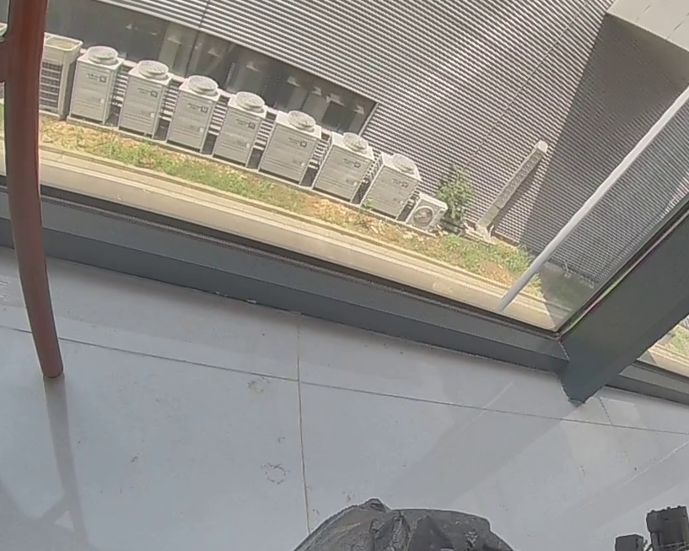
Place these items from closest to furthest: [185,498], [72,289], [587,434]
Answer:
[185,498], [72,289], [587,434]

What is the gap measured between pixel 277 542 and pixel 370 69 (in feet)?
1.990

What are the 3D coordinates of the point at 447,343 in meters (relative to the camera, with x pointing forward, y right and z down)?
(0.818, 0.195, 0.130)

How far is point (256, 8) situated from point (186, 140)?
0.668ft

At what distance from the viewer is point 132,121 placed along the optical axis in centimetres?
60.5

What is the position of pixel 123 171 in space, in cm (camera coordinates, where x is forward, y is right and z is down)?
(64.8, -33.0, -15.8)

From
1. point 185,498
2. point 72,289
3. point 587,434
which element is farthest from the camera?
point 587,434

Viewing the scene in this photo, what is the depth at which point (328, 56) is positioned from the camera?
0.573 metres

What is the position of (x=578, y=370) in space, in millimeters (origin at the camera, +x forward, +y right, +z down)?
(879, 527, 208)

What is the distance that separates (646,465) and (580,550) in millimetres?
407

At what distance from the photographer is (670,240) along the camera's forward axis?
0.744m

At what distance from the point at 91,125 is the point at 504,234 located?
0.687 m

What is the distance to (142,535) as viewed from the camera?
1.341 feet

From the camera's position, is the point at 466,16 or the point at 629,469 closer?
the point at 466,16

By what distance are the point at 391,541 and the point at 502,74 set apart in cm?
60.9

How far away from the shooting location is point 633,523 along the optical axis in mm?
658

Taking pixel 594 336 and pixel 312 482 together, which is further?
pixel 594 336

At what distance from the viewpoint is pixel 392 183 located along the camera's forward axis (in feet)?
2.295

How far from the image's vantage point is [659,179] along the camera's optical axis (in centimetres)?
70.0

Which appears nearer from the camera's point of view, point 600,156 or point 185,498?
point 185,498

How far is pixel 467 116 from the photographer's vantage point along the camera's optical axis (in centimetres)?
63.4

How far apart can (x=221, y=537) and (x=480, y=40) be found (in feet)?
2.298

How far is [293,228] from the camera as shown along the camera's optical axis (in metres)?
0.737
